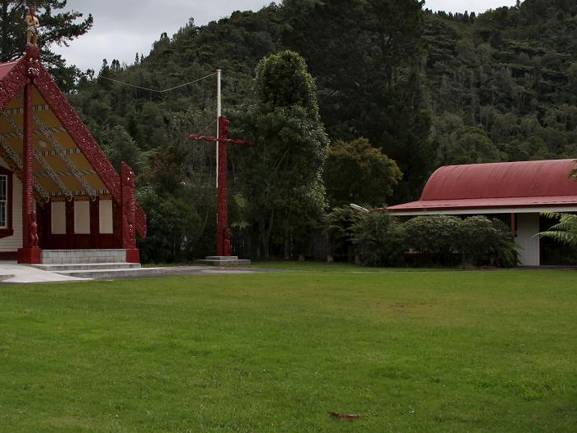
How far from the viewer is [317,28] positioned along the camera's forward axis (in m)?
50.6

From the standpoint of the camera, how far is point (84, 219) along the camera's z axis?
942 inches

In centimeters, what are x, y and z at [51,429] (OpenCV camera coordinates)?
(-169, 152, 588)

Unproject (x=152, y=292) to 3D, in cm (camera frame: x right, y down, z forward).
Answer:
(-251, 140, 1538)

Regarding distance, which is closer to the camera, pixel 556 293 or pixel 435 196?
pixel 556 293

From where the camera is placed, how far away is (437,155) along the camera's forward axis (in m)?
49.8

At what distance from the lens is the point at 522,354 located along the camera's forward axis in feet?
30.5

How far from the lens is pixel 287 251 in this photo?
3561 cm

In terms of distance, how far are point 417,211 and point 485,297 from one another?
18.9 m

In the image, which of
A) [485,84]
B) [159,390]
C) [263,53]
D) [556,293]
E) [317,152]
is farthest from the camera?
[485,84]

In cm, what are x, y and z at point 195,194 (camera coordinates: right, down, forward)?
(-365, -86, 3275)

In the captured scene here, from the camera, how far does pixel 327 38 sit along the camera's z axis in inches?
1975

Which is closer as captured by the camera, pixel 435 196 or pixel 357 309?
pixel 357 309

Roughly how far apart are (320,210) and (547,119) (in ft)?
135

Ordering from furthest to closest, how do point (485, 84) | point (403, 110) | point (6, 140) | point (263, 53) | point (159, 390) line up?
point (485, 84)
point (263, 53)
point (403, 110)
point (6, 140)
point (159, 390)

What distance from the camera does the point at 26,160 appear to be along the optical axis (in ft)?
67.1

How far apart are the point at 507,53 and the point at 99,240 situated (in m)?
66.0

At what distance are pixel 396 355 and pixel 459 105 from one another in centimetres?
6836

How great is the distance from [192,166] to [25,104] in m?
16.5

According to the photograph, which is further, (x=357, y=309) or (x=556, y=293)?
(x=556, y=293)

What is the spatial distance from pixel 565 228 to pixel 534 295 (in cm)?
945

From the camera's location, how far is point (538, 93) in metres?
75.3

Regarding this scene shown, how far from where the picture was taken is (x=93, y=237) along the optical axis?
2369cm
